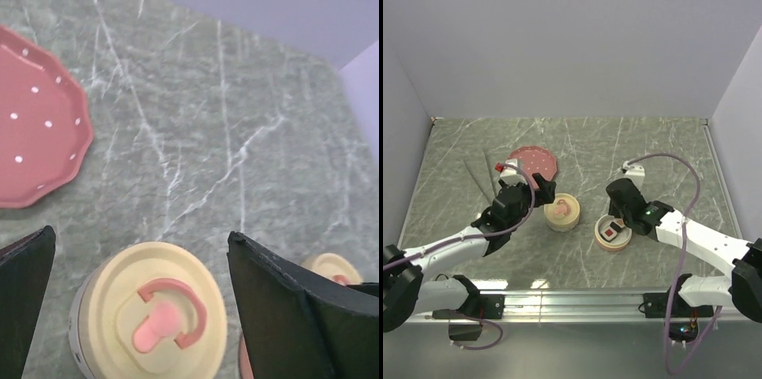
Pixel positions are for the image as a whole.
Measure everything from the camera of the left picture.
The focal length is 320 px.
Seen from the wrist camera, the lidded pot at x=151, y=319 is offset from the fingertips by 0.5 centimeters right.
